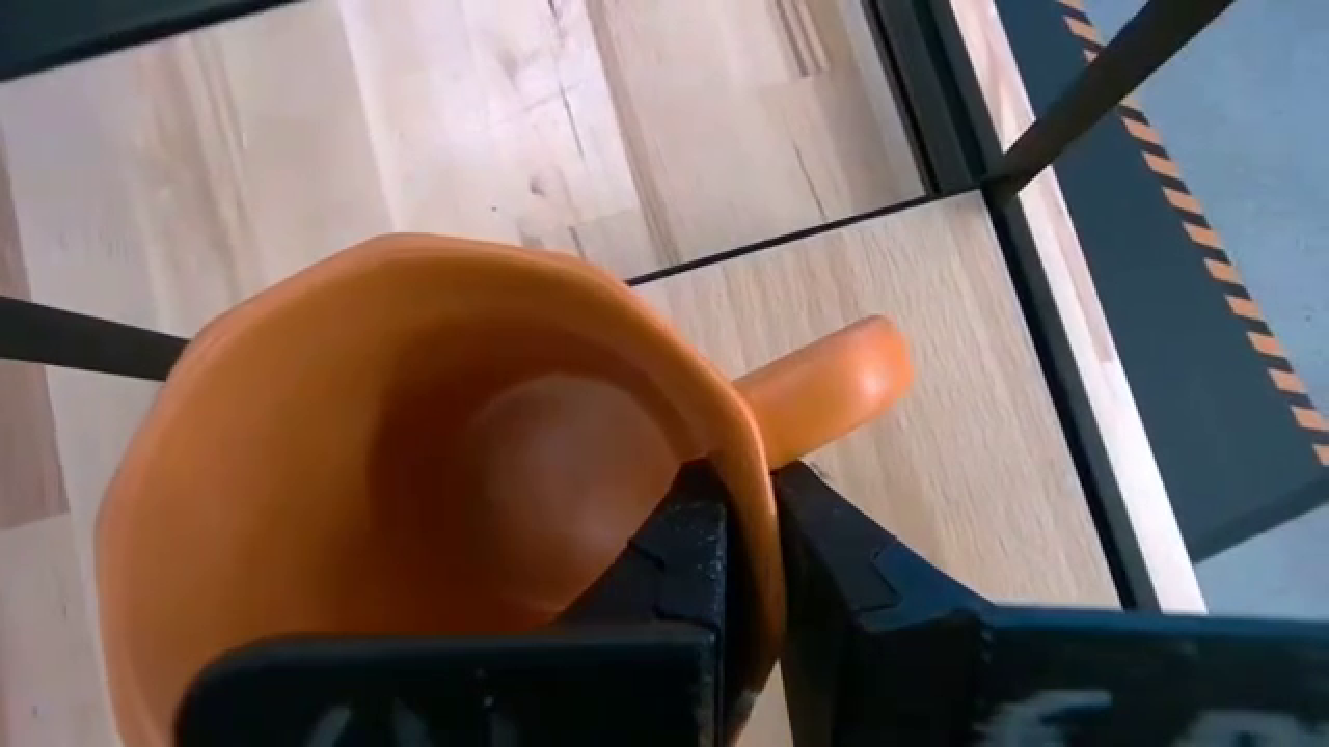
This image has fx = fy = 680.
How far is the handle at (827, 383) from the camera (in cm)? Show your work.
Physical size ≈ 1.5 cm
Opposite edges: (808, 345), (851, 431)
Size in the image = sqrt((851 - 808)^2 + (431 - 345)^2) = 96 px
Distance = focal length * physical size / size in the image = 680 * 1.5 / 96 = 10.6 cm
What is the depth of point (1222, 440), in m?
1.000
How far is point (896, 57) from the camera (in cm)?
23.2
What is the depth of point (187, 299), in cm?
23.9
